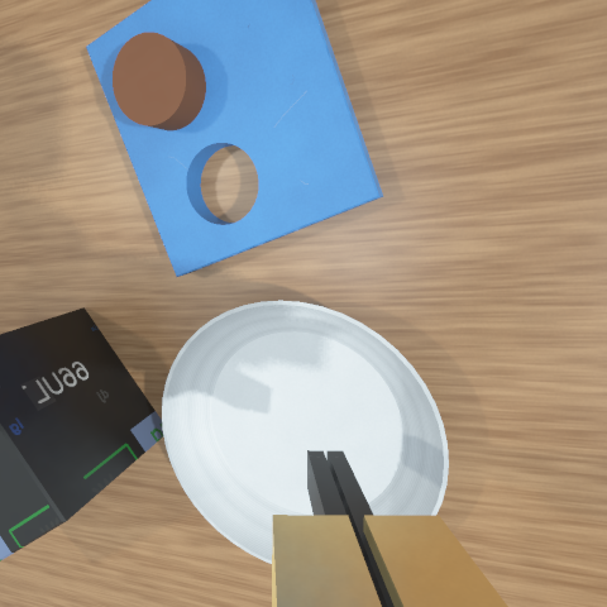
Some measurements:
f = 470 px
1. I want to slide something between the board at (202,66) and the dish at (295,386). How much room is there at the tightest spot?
Approximately 0.019 metres.
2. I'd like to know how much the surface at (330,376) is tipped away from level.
Approximately 0 deg.
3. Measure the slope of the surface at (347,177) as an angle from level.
Approximately 0 deg.
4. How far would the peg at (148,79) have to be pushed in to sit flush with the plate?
Approximately 0.013 metres.
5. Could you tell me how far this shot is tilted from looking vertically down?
Approximately 20 deg.
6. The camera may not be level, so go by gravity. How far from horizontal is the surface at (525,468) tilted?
Approximately 0 deg.
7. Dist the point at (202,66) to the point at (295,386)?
Approximately 0.111 metres.
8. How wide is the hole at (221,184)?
Approximately 0.027 metres.
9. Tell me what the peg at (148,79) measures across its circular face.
Approximately 0.026 metres.
